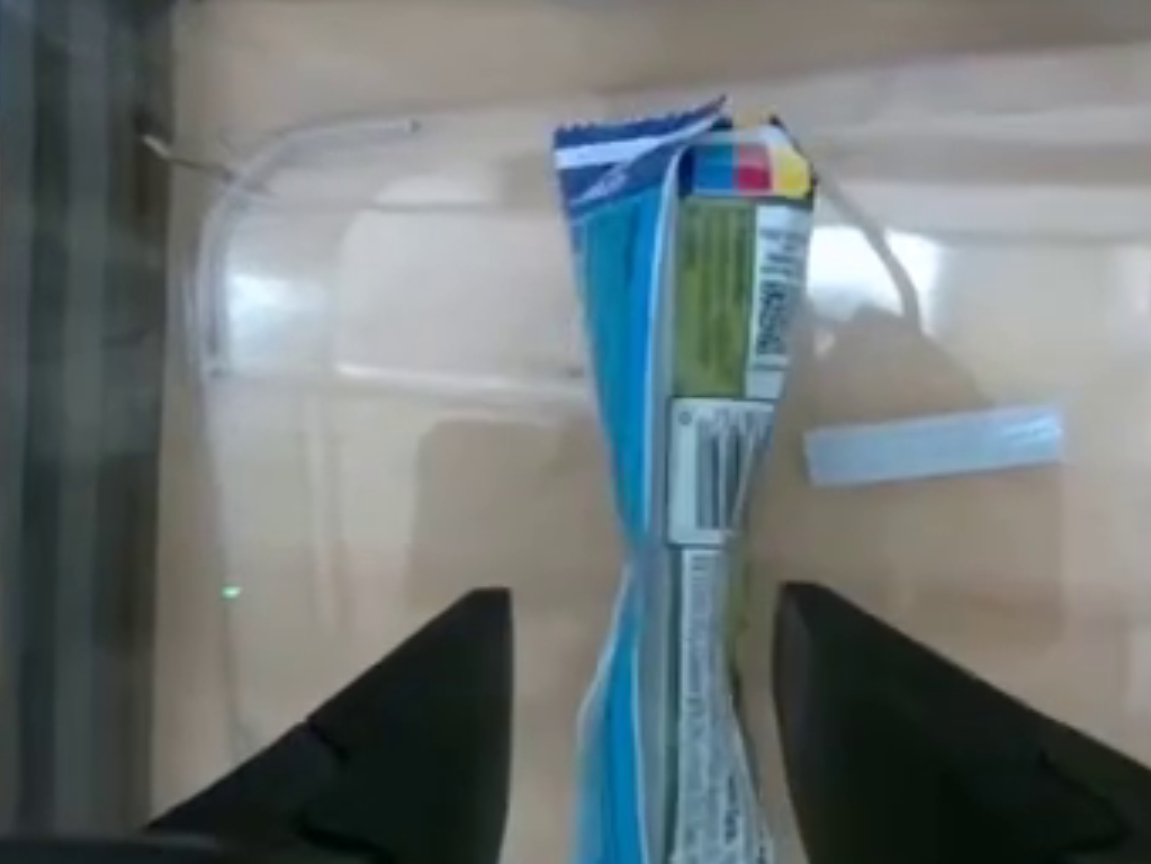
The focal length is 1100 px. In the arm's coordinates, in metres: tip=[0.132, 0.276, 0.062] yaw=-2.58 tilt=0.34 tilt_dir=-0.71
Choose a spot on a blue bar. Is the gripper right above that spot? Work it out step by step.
Blue bar: at (683, 561)
Going straight down, the gripper lands at: (658, 589)
Error right in the image ≈ 0.003 m
Error up in the image ≈ 0.003 m
Image right, in the arm's axes = (cos(yaw), sin(yaw)) = (cos(-2.58), sin(-2.58)) = (-0.846, -0.533)
Image up, in the arm's axes = (-sin(yaw), cos(yaw)) = (0.533, -0.846)
Move = error right × image right + error up × image up = 0.003 × (-0.846, -0.533) + 0.003 × (0.533, -0.846) = (-0.001, -0.004) m
Goal = tip + move = (0.132, 0.276) + (-0.001, -0.004) = (0.131, 0.272) m
Distance to move = √((-0.001)² + (-0.004)²) = 0.004 m
Lined up (within 0.02 m)? 0.004 < 0.02, so yes
